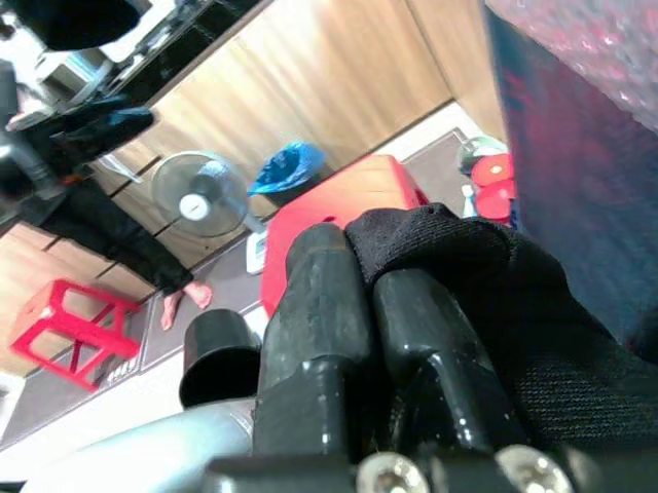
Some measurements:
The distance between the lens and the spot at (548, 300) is 9.2 cm.
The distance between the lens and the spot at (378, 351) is 6.1 cm.
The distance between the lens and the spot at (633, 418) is 8.0 cm.
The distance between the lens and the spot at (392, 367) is 6.0 cm.
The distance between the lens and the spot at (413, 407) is 6.1 cm.
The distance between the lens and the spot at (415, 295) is 6.5 cm.
